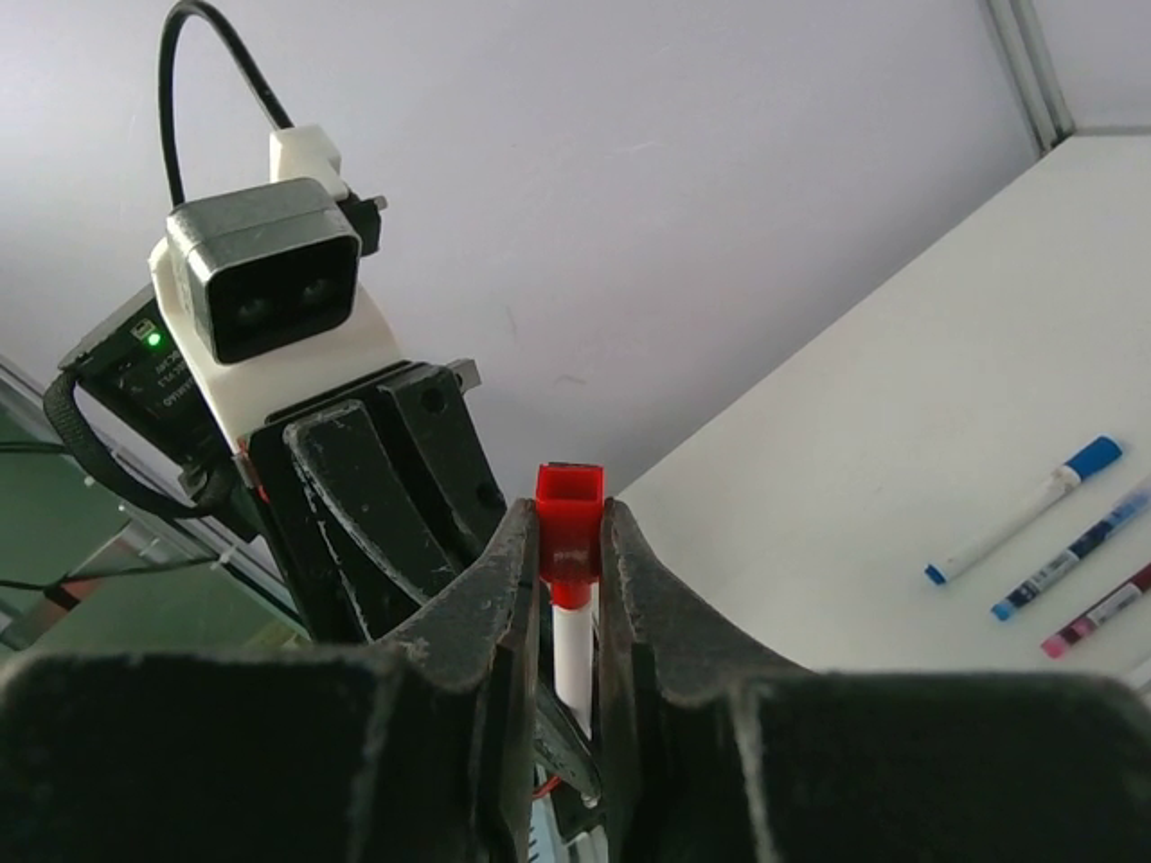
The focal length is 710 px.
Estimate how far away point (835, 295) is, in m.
0.830
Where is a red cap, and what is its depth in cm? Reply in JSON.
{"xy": [569, 489], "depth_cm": 14.0}
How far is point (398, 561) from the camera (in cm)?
18.8
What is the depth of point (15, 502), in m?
0.696
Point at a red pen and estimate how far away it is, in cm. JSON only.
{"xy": [1069, 630], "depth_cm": 38.4}
